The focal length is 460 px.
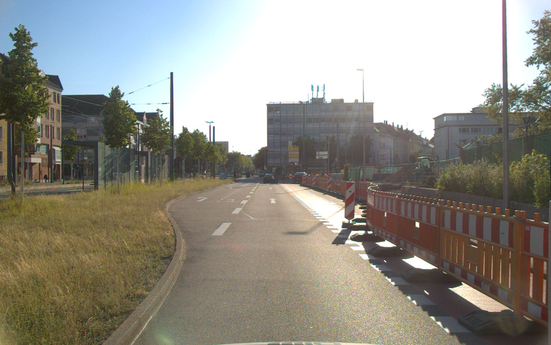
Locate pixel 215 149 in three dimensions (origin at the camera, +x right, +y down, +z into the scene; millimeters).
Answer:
(-9074, -2728, 65335)

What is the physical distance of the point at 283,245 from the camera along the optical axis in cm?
1020

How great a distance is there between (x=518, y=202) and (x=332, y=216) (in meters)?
6.53

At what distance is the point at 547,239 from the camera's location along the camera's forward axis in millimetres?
10362

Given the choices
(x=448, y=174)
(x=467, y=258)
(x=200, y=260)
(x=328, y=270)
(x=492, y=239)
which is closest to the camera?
(x=492, y=239)

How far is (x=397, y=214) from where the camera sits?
9.21 meters

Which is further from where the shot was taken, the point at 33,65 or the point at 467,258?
the point at 33,65

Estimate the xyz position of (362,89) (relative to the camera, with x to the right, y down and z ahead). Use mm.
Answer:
(7258, -6698, 40596)

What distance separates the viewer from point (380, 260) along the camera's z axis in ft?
27.4

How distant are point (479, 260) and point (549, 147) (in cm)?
1310

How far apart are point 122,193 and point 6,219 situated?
12.5m

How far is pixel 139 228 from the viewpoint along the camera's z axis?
1160 cm

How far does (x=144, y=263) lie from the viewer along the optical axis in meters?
7.14

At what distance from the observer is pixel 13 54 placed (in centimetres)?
1487

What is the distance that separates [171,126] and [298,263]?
115 feet

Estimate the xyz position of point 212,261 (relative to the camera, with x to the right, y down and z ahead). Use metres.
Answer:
(-1.18, 1.51, 8.03)

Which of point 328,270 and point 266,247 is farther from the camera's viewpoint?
point 266,247

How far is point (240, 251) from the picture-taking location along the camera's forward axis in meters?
9.06

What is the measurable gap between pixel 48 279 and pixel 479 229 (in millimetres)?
4988

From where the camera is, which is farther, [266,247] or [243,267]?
[266,247]

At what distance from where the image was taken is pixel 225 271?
23.8ft

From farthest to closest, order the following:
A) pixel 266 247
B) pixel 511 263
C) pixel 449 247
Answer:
pixel 266 247 → pixel 449 247 → pixel 511 263

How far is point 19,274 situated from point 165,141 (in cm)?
2875
